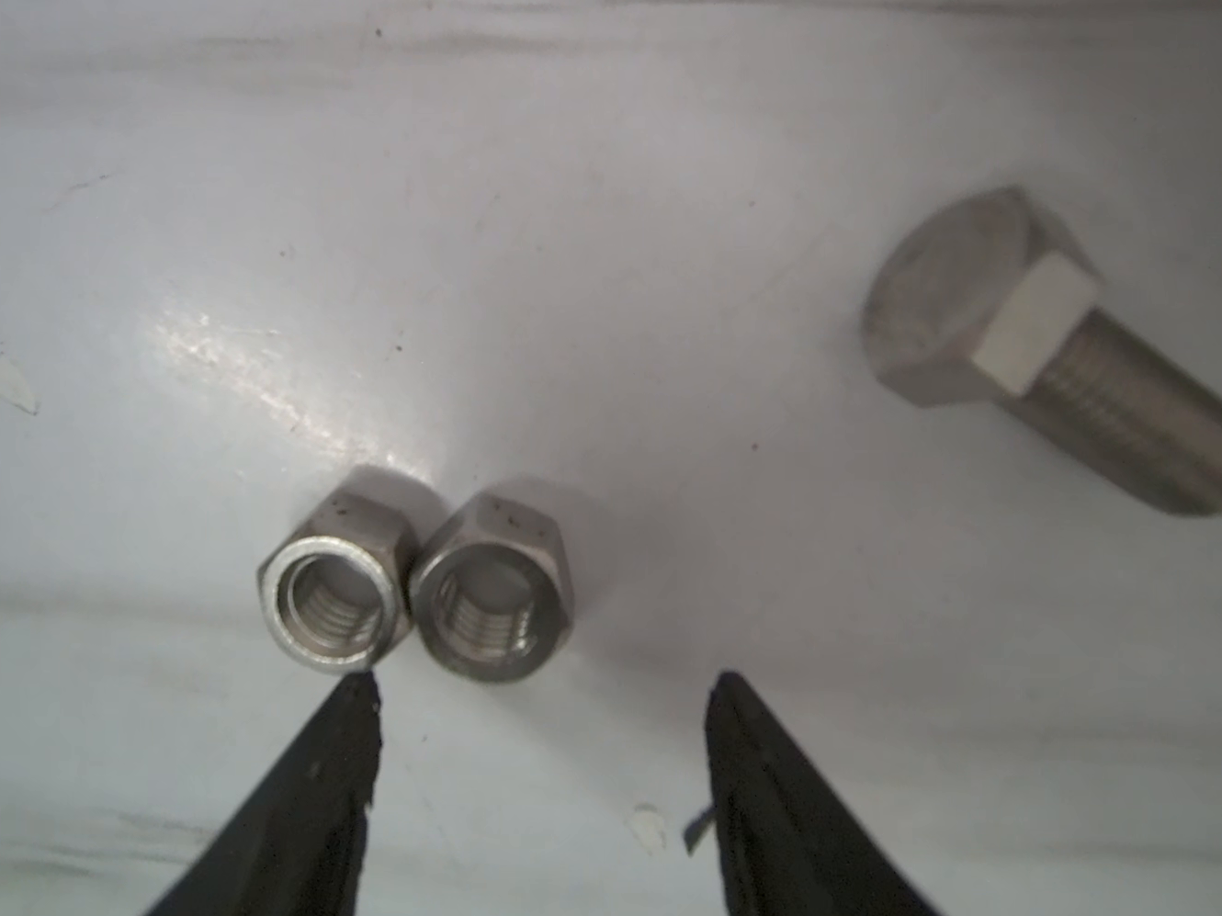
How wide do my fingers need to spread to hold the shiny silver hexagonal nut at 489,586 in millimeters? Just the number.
26
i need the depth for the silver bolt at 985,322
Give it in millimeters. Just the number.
69
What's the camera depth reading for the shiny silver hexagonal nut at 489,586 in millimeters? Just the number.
102
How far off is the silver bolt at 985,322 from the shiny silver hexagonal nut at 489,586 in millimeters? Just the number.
78
